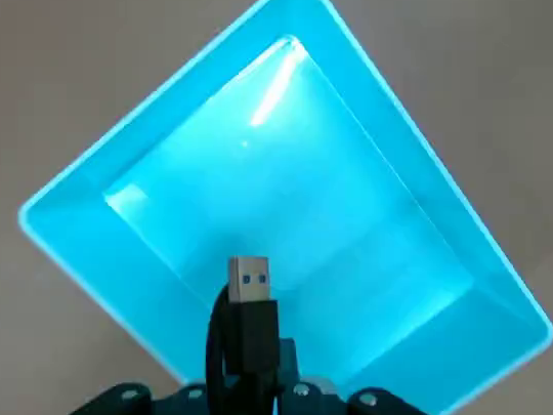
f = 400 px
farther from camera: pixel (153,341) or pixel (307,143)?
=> Pixel (307,143)
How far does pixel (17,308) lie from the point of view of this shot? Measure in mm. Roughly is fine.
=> Around 382 millimetres
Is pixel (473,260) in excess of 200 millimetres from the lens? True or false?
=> True
